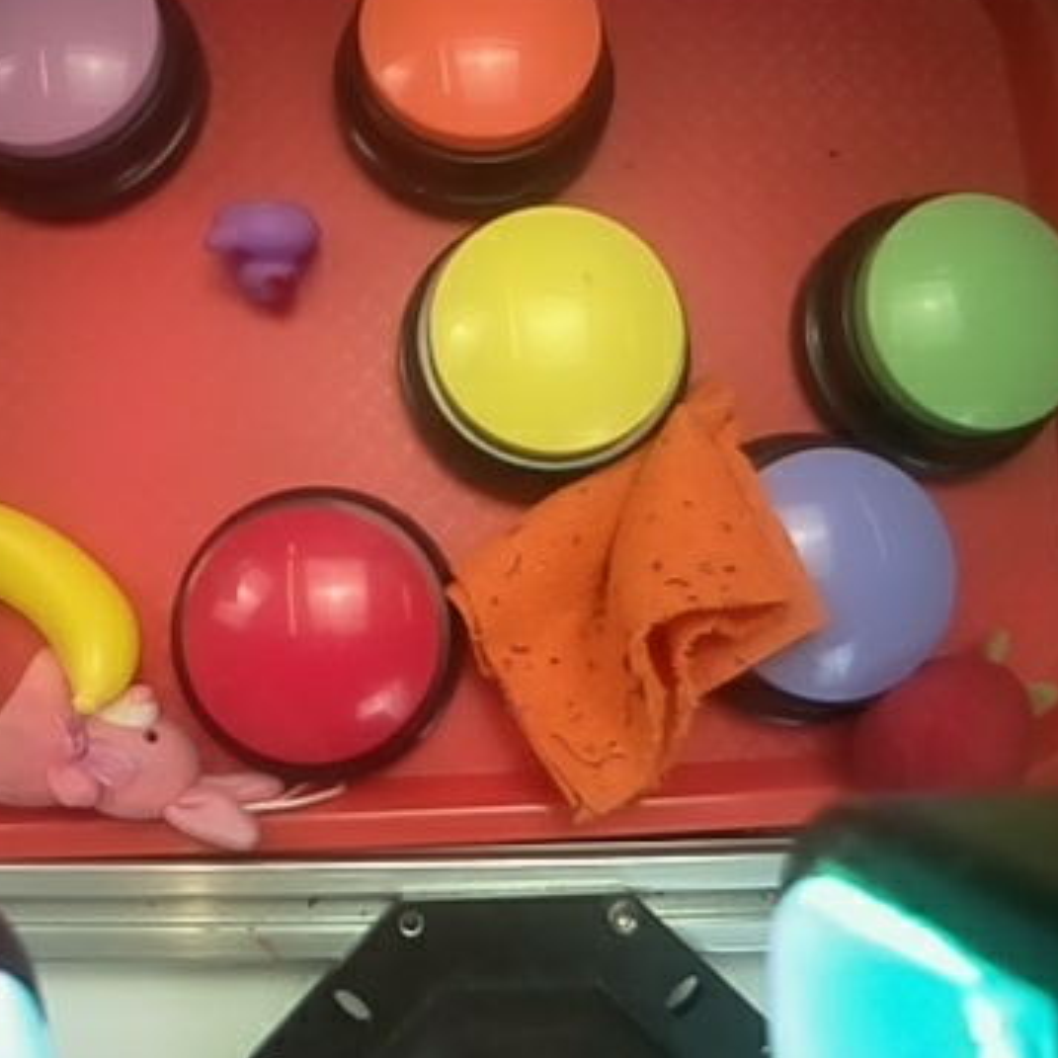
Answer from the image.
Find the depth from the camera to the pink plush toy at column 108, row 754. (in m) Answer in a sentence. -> The pink plush toy at column 108, row 754 lies at roughly 0.269 meters from the camera.
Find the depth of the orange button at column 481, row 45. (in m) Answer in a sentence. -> The orange button at column 481, row 45 lies at roughly 0.271 meters from the camera.
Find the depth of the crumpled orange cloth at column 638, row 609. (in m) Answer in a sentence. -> The crumpled orange cloth at column 638, row 609 lies at roughly 0.249 meters from the camera.
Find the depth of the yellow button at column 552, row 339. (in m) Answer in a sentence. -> The yellow button at column 552, row 339 lies at roughly 0.269 meters from the camera.
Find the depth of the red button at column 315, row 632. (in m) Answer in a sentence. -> The red button at column 315, row 632 lies at roughly 0.265 meters from the camera.
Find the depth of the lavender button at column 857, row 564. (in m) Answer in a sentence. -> The lavender button at column 857, row 564 lies at roughly 0.268 meters from the camera.
